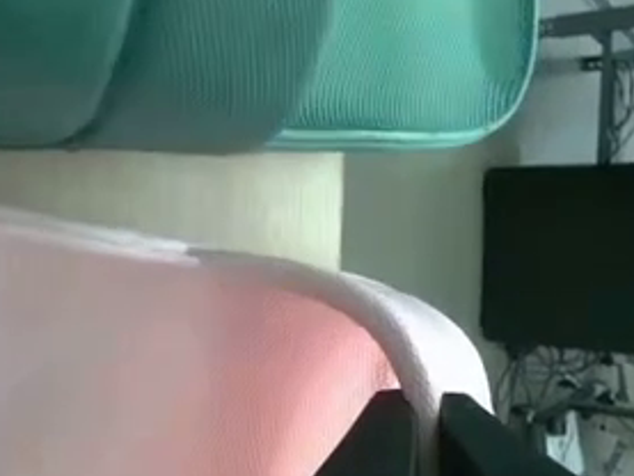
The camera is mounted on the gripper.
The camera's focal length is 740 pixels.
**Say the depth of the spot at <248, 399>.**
Maybe 144mm.

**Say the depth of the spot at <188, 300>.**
Maybe 141mm.

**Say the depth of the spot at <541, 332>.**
Maybe 2362mm.

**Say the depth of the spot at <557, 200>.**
Maybe 2336mm.

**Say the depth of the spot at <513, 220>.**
Maybe 2426mm.

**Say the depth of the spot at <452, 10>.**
Maybe 183mm.

